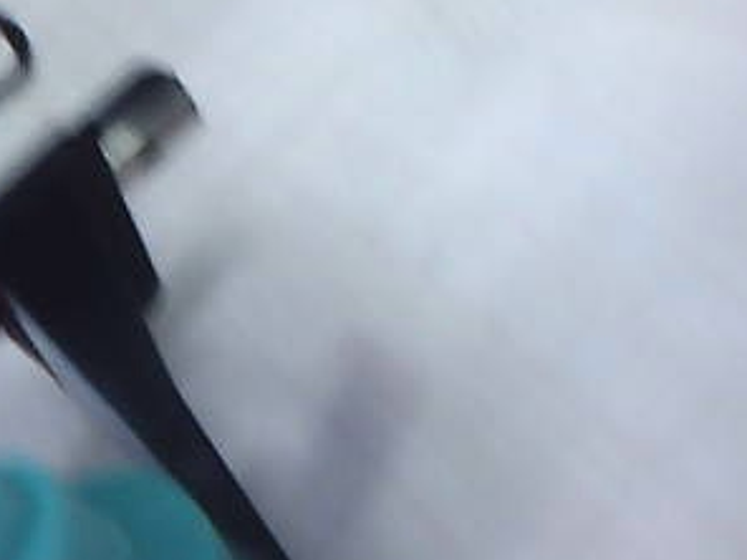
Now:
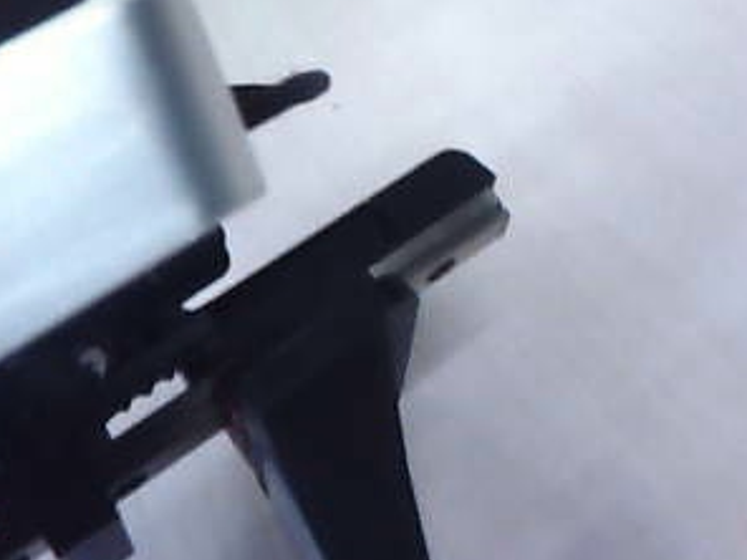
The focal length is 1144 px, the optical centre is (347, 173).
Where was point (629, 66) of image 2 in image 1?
[375, 87]
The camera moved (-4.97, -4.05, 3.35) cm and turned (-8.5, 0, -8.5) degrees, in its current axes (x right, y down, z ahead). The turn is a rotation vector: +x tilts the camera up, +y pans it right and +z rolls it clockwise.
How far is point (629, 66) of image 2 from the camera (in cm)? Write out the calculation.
Same point in image 1: (375, 87)
Lens distortion: small
Corrected for the turn = (375, 87) rotated by (8.5, 0, 8.5) degrees = (401, -81)
Disparity in x = 401 − 629 = -228 px
Pixels from centre = 401 − 347 = 54 px
Depth = (focal length × move right − pixels from centre × move ahead) ÷ disparity = (1144 × (-4.97) − 54 × 3.35) ÷ (-228) = (-5685.68 − 180.9) ÷ (-228) = -5866.58 ÷ (-228) = 25.7 cm
